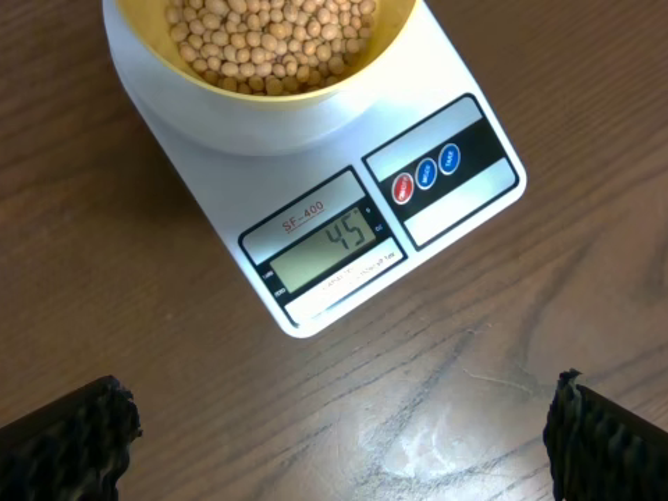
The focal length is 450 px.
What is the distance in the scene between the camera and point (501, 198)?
0.771ft

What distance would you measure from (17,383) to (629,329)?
33.4 centimetres

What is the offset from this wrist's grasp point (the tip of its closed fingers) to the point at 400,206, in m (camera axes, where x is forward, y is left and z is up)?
(0.134, -0.032, 0.056)

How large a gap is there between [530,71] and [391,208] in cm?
11.9

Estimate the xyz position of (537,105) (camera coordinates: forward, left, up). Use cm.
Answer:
(25.4, -11.6, 8.3)

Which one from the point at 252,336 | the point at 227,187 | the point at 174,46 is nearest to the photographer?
the point at 174,46

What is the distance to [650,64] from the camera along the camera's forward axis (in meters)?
0.26

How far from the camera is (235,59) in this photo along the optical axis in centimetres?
19.0

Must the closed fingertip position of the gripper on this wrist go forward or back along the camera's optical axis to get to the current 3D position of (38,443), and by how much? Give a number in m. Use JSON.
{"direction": "back", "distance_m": 0.023}

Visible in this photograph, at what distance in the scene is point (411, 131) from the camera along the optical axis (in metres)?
0.23

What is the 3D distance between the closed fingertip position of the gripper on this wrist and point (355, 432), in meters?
0.16

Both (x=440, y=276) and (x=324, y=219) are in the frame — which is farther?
(x=440, y=276)

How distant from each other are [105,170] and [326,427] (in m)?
0.18

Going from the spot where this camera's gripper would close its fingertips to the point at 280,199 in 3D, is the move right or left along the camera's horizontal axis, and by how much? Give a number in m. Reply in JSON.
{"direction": "left", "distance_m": 0.027}

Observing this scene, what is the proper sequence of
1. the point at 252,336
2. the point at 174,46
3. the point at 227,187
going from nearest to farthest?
the point at 174,46 < the point at 227,187 < the point at 252,336

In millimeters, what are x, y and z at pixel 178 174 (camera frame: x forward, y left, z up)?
(242, 82, 40)

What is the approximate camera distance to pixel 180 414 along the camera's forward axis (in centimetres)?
23.7

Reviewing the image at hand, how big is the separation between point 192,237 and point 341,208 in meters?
0.08

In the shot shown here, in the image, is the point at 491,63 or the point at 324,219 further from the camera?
the point at 491,63

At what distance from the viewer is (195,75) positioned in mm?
194

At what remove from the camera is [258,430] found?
0.785 feet

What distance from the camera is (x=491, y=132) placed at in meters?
0.23

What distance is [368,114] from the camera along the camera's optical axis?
225 mm

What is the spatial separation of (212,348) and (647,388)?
0.808ft

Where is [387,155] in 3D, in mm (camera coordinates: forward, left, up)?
(226, -27, 48)

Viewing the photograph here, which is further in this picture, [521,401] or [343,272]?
[521,401]
